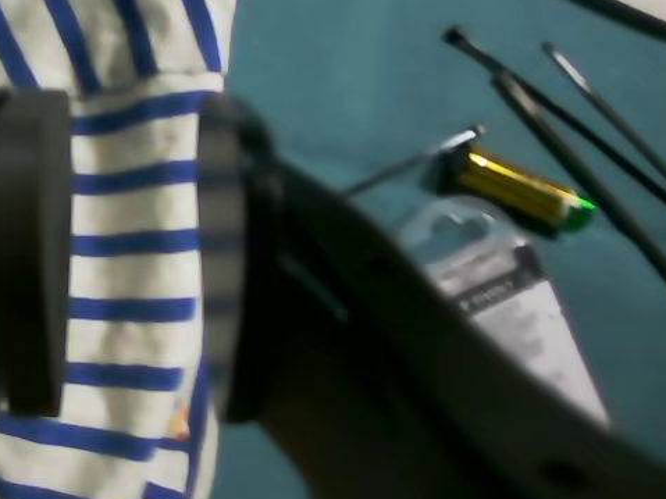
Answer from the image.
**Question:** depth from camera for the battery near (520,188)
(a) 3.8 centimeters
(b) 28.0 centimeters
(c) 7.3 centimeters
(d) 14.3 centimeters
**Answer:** (b)

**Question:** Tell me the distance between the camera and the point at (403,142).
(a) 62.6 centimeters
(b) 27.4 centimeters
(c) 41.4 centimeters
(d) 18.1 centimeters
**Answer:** (b)

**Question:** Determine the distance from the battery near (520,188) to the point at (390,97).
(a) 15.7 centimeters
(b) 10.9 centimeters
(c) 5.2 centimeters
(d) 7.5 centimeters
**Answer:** (c)

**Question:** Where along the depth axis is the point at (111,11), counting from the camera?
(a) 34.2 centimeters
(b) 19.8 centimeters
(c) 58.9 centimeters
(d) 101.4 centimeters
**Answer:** (b)

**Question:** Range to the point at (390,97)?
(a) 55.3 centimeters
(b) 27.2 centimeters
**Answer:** (b)

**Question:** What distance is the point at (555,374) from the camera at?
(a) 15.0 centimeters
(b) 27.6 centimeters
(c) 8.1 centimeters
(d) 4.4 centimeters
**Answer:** (b)

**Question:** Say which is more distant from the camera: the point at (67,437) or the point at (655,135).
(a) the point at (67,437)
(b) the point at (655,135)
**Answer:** (b)

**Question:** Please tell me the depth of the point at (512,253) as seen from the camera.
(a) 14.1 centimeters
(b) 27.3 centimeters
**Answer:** (b)

